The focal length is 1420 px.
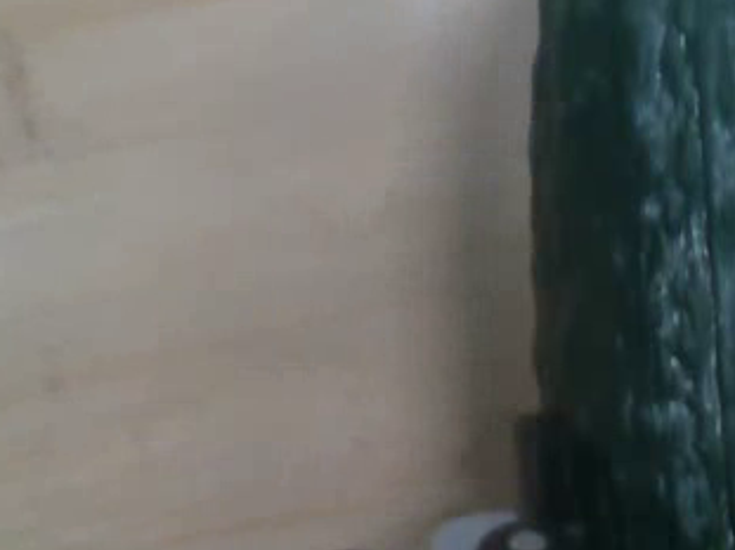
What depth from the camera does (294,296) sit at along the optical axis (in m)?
0.193

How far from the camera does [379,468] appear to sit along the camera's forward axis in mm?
187

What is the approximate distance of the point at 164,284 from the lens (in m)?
0.193

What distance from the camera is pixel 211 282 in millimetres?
193

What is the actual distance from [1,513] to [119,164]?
0.160ft

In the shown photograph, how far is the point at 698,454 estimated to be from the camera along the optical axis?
0.502 ft

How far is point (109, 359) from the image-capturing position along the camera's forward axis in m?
0.191

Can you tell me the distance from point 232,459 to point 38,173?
48 millimetres

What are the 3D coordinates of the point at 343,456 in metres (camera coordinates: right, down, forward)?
(-0.003, 0.024, 0.188)

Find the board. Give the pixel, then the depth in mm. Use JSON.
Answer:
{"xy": [93, 300], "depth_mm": 193}

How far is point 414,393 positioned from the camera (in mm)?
190

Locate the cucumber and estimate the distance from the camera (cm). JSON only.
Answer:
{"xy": [672, 206], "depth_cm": 15.6}

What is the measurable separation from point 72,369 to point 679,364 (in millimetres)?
81

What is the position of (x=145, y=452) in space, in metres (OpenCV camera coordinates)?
(-0.029, 0.023, 0.188)

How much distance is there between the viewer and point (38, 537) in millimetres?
186
